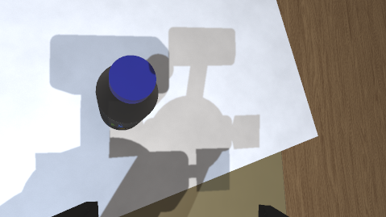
Input: Estimate how much forward motion is left before the fingertips come level with the bottle. Give it in millimetres. Digits only.
Output: 42
Input: How far should the hand move laterally to line up with the bottle in millimetres?
Output: left by 35
